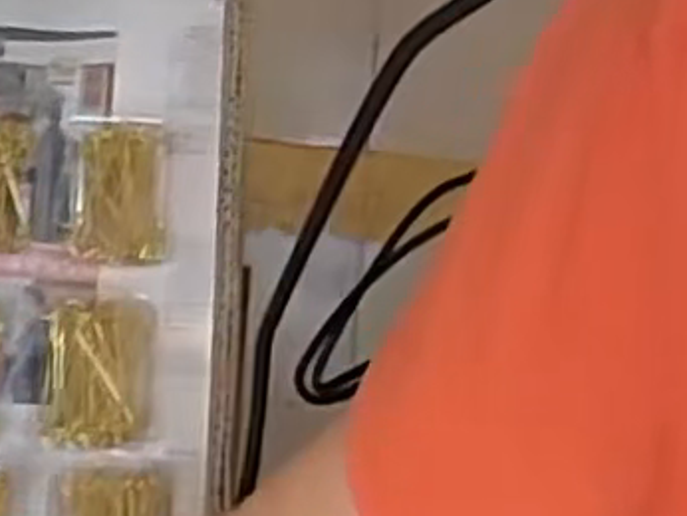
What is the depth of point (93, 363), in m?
0.600
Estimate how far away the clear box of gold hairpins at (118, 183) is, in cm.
64.7
